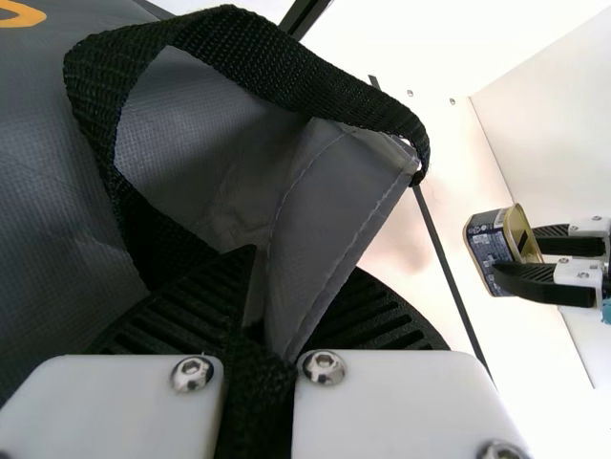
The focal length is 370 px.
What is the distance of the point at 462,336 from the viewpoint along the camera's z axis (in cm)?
48.9

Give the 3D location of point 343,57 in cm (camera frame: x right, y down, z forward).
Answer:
(5.2, -22.9, 51.4)

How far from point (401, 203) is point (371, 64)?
21.6 cm

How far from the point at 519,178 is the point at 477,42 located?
0.913ft

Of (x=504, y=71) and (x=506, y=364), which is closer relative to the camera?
(x=506, y=364)

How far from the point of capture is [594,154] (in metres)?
0.624

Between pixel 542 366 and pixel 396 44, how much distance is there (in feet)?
1.770

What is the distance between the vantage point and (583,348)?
0.668m

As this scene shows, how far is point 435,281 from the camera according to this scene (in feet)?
1.618

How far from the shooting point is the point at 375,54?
1.729ft

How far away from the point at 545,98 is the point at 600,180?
17.3cm

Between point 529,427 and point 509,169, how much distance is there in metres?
0.455

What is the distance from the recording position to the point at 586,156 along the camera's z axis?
63.2cm

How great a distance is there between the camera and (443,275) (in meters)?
0.507

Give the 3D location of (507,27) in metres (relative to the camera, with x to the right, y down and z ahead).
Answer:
(0.310, -0.301, 0.566)

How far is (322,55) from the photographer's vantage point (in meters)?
0.493

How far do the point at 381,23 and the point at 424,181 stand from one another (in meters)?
0.225

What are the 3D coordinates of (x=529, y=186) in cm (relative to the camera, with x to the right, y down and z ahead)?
(42.7, -7.0, 70.5)

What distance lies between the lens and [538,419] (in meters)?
0.527

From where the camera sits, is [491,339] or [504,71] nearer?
[491,339]

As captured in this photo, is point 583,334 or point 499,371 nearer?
point 499,371
